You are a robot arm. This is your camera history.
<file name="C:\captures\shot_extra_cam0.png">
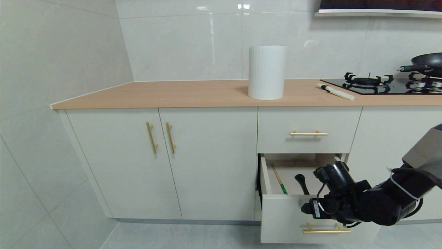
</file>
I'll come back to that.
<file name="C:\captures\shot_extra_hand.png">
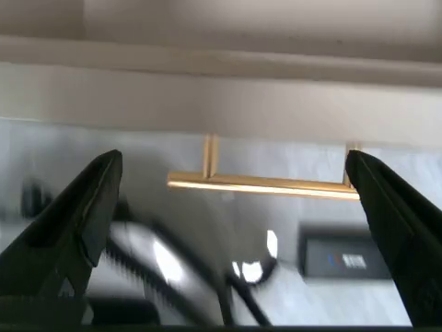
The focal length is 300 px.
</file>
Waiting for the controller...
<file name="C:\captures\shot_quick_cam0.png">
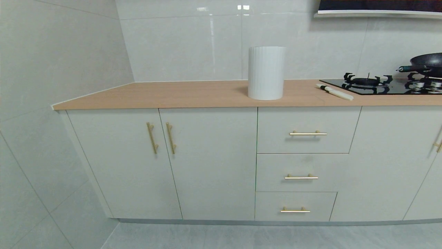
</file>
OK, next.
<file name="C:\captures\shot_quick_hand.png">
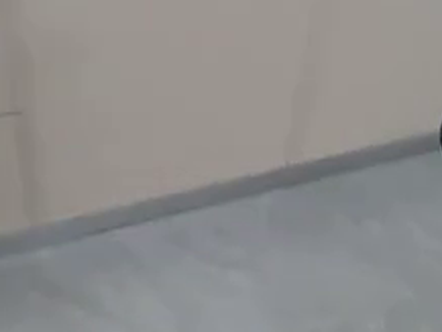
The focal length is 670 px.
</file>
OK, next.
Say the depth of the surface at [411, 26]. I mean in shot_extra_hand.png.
0.272 m
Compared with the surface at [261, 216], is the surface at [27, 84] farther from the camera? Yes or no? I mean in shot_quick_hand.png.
no
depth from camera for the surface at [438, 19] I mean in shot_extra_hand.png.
0.269 m
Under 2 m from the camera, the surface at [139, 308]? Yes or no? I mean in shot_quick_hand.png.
yes
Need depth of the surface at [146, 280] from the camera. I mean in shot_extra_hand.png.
0.418 m
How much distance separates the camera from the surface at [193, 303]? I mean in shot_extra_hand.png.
0.425 m
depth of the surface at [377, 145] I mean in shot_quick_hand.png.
1.235 m
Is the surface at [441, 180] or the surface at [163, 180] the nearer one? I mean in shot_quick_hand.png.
the surface at [163, 180]
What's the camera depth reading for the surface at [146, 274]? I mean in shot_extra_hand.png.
0.419 m
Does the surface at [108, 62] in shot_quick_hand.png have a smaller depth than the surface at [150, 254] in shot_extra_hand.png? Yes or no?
no
